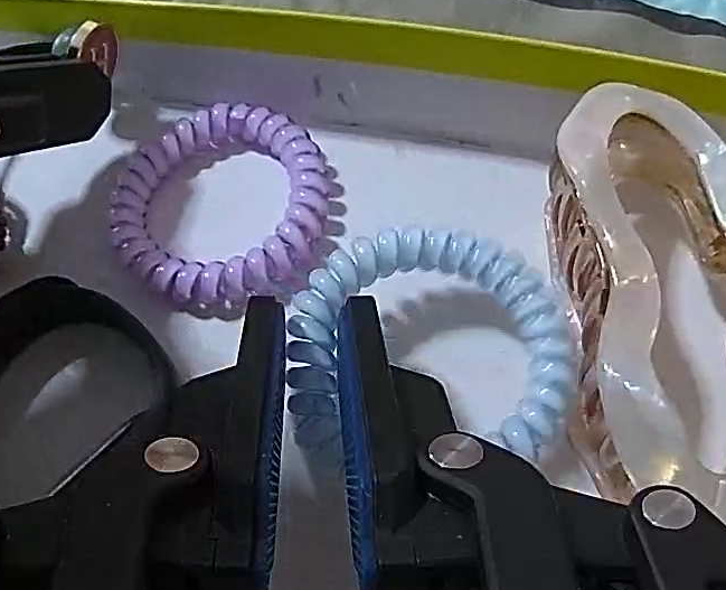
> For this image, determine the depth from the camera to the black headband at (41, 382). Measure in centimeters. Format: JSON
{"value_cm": 14.0}
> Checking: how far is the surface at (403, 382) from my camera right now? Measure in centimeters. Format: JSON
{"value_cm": 10.3}
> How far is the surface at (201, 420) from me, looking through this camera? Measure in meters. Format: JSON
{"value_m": 0.093}
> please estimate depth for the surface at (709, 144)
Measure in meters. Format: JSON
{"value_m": 0.125}
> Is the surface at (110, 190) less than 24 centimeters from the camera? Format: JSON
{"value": true}
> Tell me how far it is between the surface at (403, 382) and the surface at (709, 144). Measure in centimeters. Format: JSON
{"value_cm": 7.9}
